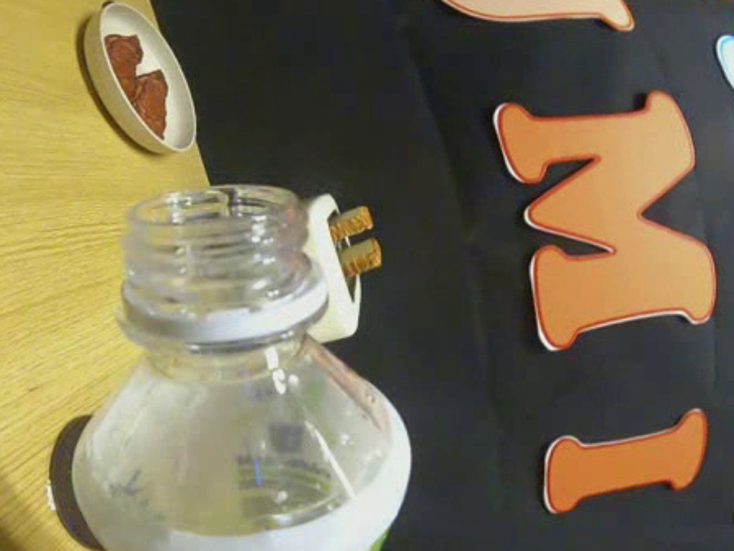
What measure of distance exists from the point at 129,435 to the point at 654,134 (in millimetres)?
772

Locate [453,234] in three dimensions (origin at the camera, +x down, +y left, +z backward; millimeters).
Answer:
(-62, -111, -681)

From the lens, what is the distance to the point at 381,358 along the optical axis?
0.703m

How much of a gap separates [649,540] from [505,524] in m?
0.284

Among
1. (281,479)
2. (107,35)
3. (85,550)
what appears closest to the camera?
(281,479)

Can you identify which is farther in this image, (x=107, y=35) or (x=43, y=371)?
(x=107, y=35)

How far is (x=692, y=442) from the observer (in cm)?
69.2

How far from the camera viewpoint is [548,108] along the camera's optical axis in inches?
25.84

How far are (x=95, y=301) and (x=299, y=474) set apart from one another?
37.5 cm

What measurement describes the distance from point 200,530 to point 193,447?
0.59 inches

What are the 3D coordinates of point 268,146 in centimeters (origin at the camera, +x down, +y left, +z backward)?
(-20.0, 12.2, -68.7)

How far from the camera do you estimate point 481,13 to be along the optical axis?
0.651m

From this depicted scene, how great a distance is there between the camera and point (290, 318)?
76mm

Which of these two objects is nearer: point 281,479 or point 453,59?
point 281,479

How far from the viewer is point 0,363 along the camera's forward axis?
10.46 inches

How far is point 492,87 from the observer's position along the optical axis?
0.660m

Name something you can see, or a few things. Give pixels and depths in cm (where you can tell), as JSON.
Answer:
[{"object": "white plug", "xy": [342, 252], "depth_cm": 50.0}, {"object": "clear plastic bottle", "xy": [246, 440]}, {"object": "dark round coaster", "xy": [62, 484]}, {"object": "small white dish", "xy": [141, 77], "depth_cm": 55.5}]

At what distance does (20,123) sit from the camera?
0.353 meters
